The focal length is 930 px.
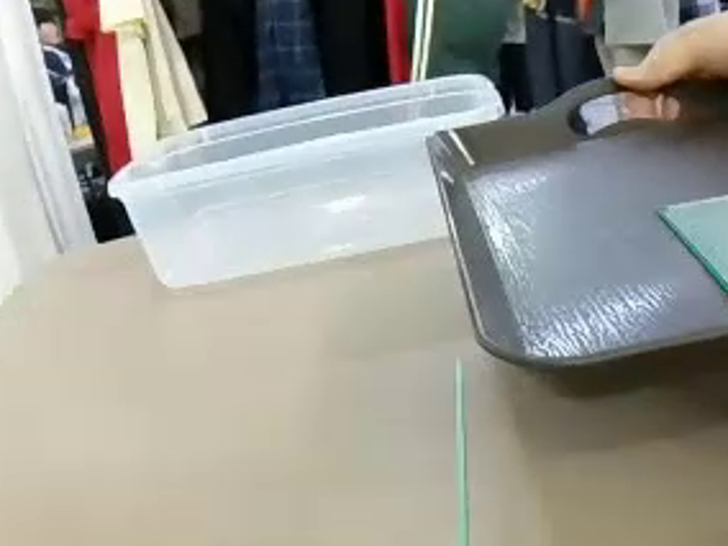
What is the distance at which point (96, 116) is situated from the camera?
2.143m

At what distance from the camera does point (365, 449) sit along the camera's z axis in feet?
1.478

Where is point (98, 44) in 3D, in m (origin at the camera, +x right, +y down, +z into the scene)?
(-0.609, -0.535, 2.036)

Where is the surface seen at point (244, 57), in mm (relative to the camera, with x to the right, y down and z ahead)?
(-259, -467, 1952)

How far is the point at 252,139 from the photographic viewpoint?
88.0 centimetres

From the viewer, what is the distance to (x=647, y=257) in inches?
16.42

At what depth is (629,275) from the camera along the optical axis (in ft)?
1.322

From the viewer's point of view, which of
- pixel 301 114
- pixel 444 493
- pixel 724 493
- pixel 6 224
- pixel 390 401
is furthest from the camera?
pixel 6 224

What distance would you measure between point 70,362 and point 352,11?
1.335m

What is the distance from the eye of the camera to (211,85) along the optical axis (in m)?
1.994

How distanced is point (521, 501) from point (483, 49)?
1.577 metres

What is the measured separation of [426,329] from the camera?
58.2 cm

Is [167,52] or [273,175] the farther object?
[167,52]

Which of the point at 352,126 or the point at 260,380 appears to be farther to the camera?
the point at 352,126

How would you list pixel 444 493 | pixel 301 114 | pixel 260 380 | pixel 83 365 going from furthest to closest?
pixel 301 114, pixel 83 365, pixel 260 380, pixel 444 493

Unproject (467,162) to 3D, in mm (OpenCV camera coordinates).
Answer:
(69, -76, 624)

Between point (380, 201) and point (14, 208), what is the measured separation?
4.788 ft

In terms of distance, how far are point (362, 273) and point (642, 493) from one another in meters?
0.382

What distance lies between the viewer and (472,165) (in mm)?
623

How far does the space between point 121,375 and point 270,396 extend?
0.143 m

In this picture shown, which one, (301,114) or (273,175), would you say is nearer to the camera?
(273,175)

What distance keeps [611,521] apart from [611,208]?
200 millimetres

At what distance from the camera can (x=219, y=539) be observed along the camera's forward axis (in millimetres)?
398
